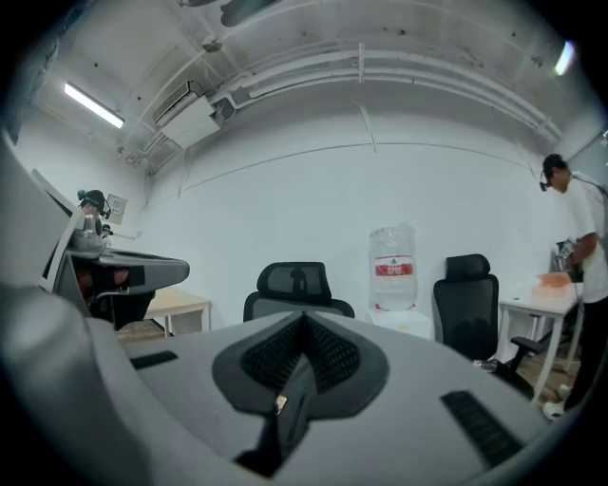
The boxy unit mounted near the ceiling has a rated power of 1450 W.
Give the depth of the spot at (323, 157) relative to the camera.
108.2 cm
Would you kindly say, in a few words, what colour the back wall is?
White
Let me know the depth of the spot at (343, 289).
86.9 cm
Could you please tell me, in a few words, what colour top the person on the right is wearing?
White
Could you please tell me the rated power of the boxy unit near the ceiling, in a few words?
1450 W
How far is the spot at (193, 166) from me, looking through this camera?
169.5 cm
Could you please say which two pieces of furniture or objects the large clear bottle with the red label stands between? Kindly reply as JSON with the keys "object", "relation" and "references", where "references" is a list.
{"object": "large clear bottle with red label", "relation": "between", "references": ["black chair in the middle", "black chair on the right"]}
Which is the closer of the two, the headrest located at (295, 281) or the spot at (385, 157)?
the headrest located at (295, 281)
